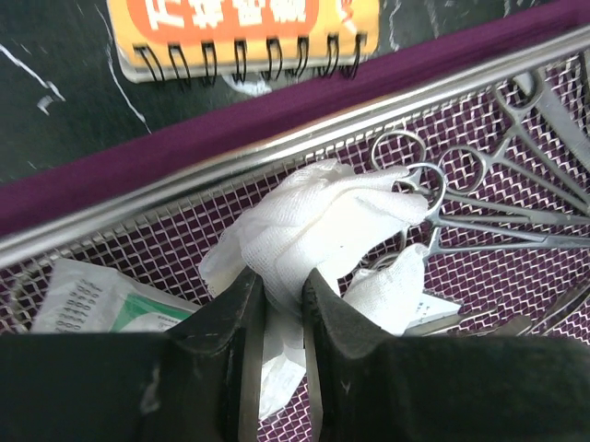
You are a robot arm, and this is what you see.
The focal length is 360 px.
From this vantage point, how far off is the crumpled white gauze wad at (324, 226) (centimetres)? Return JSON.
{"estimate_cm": 12.9}
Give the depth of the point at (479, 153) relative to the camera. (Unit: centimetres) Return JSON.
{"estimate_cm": 17.7}
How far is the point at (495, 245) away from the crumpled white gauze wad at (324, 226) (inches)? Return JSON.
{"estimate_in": 4.6}
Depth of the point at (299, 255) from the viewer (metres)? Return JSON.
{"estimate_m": 0.126}
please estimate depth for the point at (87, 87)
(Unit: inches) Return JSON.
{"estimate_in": 5.7}
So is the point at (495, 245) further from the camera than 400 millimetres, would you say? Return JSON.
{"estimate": false}
